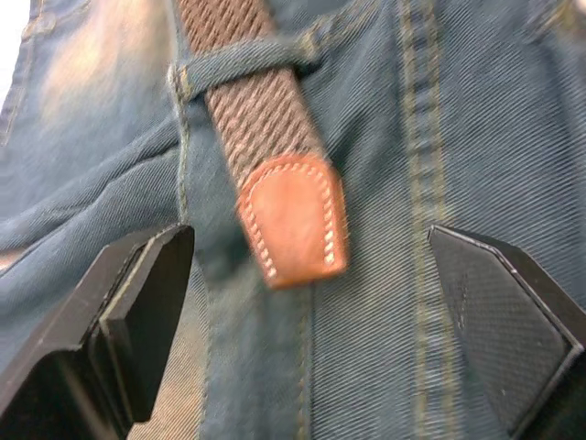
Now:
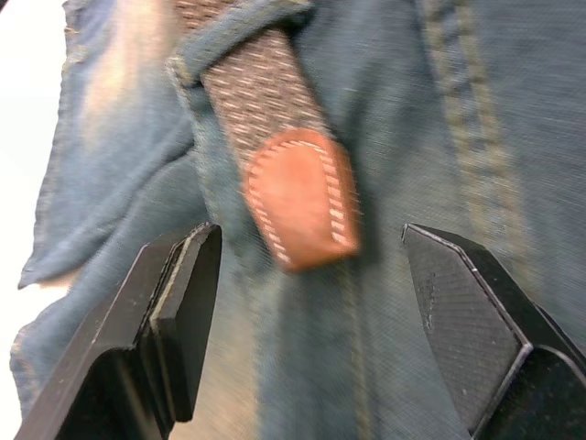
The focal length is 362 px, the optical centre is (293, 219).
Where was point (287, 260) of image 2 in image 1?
moved
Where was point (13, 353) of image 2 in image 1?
out of view
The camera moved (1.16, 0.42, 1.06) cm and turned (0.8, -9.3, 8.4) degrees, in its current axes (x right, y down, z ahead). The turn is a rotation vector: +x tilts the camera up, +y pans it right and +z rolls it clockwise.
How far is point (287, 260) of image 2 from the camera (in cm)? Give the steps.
Match in image 1: it moved, so can't triangulate
Depth by eye ~ 10.8 cm
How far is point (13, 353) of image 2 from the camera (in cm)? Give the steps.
Match in image 1: out of view, so can't triangulate
Depth by eye ~ 17.3 cm
